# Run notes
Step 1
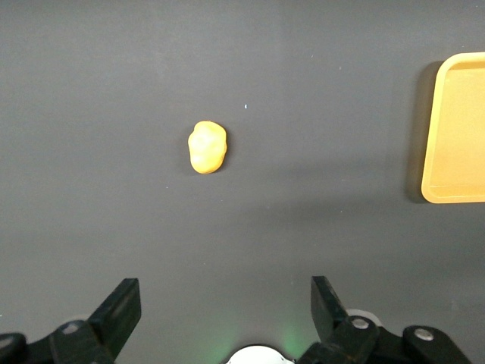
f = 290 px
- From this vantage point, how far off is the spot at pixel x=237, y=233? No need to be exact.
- ~608mm
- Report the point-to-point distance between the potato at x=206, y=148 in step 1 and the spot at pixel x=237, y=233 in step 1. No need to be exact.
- ~200mm
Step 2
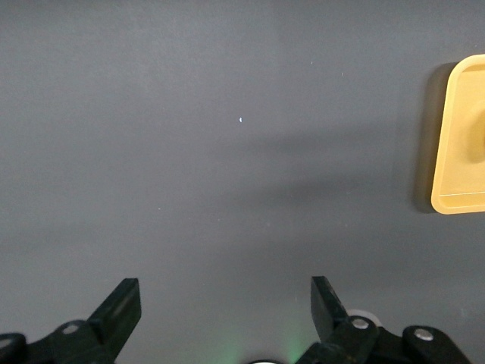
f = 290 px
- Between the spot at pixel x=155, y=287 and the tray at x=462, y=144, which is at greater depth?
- the spot at pixel x=155, y=287
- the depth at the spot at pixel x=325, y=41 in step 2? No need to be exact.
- ~450mm
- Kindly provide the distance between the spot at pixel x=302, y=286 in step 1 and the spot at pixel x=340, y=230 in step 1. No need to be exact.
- ~150mm
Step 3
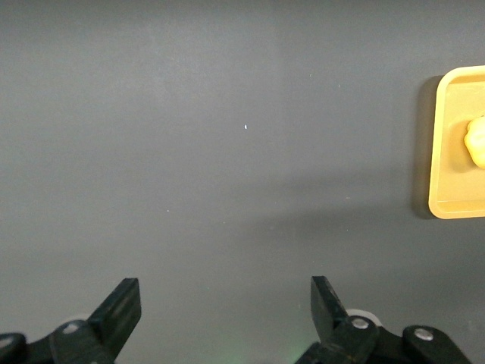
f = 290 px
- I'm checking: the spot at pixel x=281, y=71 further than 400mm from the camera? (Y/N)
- Y
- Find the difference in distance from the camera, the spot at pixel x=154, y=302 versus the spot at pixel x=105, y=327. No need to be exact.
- ~502mm
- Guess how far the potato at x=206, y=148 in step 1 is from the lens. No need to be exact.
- ~505mm
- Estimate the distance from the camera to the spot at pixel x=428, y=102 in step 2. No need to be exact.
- ~484mm
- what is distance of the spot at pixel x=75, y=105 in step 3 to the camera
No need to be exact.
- ~524mm
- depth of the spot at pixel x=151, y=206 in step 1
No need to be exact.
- ~592mm
